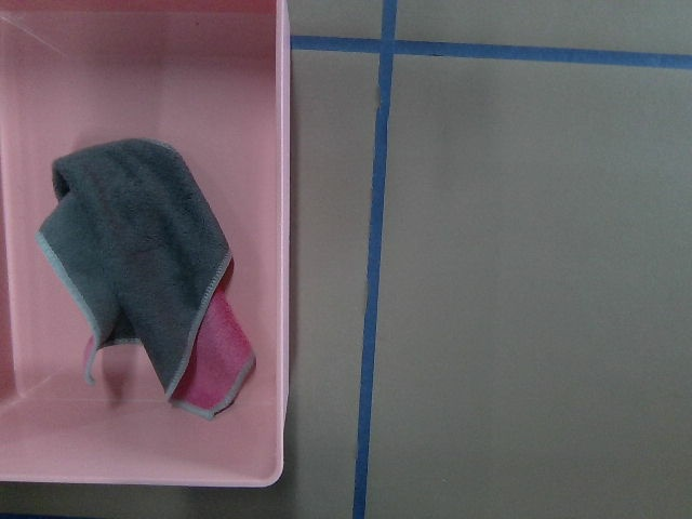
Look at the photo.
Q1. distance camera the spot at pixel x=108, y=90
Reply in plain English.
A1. Somewhere near 380 millimetres.

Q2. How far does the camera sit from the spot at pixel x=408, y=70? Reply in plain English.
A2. Somewhere near 380 millimetres.

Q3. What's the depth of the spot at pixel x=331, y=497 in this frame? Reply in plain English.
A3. Estimated at 422 millimetres.

